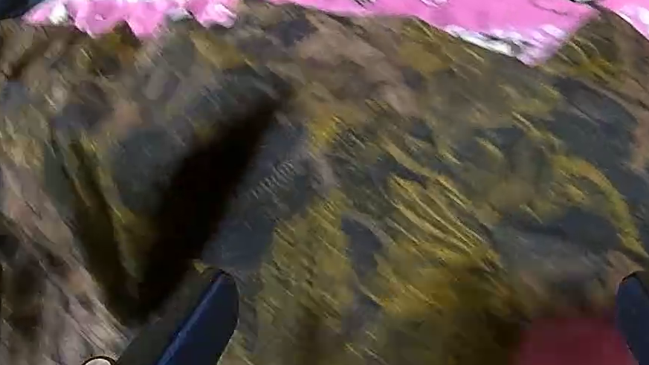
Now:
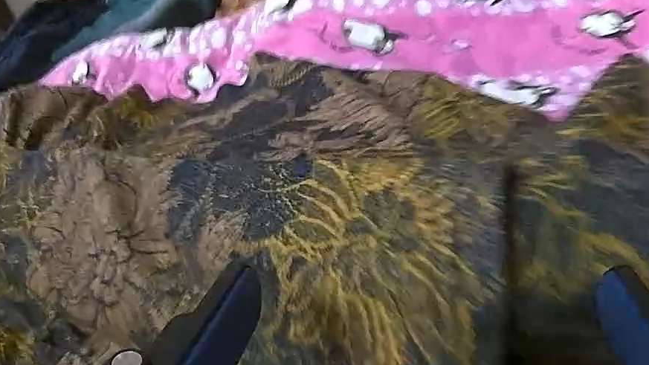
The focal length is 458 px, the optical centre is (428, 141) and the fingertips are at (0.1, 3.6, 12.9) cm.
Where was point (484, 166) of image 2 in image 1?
[466, 94]
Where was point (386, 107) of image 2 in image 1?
[369, 43]
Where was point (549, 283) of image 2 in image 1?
[524, 200]
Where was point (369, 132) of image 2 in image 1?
[355, 63]
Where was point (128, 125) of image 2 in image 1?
[111, 59]
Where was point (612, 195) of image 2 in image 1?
[586, 126]
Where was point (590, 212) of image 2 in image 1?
[565, 138]
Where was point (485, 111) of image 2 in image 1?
[465, 52]
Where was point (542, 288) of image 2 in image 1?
[517, 204]
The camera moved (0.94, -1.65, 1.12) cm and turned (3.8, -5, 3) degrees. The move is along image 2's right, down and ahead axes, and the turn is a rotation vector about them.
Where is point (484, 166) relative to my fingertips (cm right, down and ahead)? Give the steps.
In image 1: (466, 94)
Lens distortion: small
With the camera's turn undone = (466, 94) rotated by (-3.8, 5, -3) degrees = (505, 121)
Disparity in y = 121 - 166 = -45 px
Pixels from centre = 121 - 141 = -20 px
Depth = (focal length * move down - pixels from centre * move ahead) / disparity = (458 * (-1.65) - (-20) * 1.12) / (-45) = (-755.7 - (-22.4)) / (-45) = -733.3 / (-45) = 16.3 cm
Right of the camera = (x - centre x) * depth / focal length = (484 - 428) * 16.3 / 458 = 2.0 cm
Down from the camera = (y - centre y) * depth / focal length = (166 - 141) * 16.3 / 458 = 0.9 cm
From the fingertips = (right, down, depth) - fingertips = (2.0, 0.9, 16.3) - (0.1, 3.6, 12.9) = (1.9, -2.7, 3.4) cm
If I closed now, would that point be between the fingertips? no
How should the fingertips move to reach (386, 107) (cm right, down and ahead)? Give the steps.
In image 1: (369, 43)
Lens distortion: small
With the camera's turn undone = (369, 43) rotated by (-3.8, 5, -3) degrees = (406, 77)
Disparity in y = 77 - 107 = -30 px
Pixels from centre = 77 - 141 = -64 px
Depth = (focal length * move down - pixels from centre * move ahead) / disparity = (458 * (-1.65) - (-64) * 1.12) / (-30) = (-755.7 - (-71.68)) / (-30) = -684.02 / (-30) = 22.8 cm
Right of the camera = (x - centre x) * depth / focal length = (386 - 428) * 22.8 / 458 = -2.1 cm
Down from the camera = (y - centre y) * depth / focal length = (107 - 141) * 22.8 / 458 = -1.7 cm
From the fingertips = (right, down, depth) - fingertips = (-2.1, -1.7, 22.8) - (0.1, 3.6, 12.9) = (-2.2, -5.3, 9.9) cm
If I closed now, would that point be between the fingertips? no
